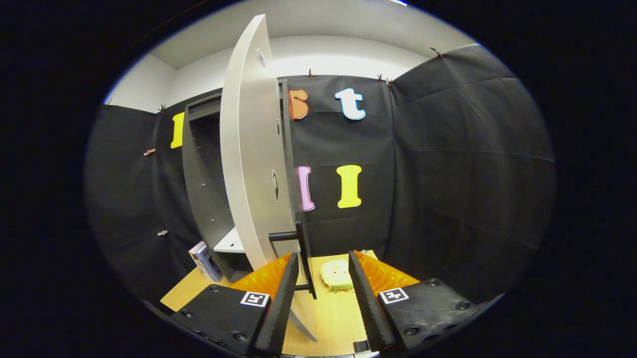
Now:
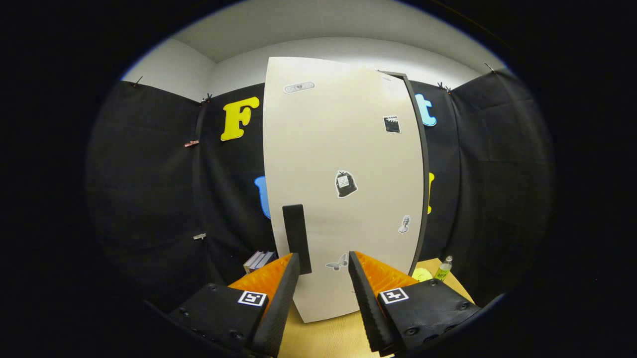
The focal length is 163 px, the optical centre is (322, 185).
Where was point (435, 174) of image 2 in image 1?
[362, 166]
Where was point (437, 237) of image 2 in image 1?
[374, 229]
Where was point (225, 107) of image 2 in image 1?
[174, 118]
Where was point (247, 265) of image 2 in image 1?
[191, 251]
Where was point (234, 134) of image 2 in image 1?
[179, 143]
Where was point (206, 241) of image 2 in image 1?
[168, 237]
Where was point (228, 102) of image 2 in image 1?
[176, 112]
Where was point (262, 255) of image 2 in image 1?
[203, 243]
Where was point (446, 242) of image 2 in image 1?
[387, 234]
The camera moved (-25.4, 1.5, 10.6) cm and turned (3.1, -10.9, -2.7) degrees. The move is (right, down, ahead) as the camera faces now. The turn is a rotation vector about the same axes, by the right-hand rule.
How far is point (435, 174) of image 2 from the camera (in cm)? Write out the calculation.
Match in image 1: (362, 166)
Lens distortion: too large to triangulate
Depth by eye: about 83.5 cm
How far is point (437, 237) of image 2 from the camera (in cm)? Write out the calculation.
Match in image 1: (374, 229)
Lens distortion: too large to triangulate
Depth by eye: about 88.7 cm
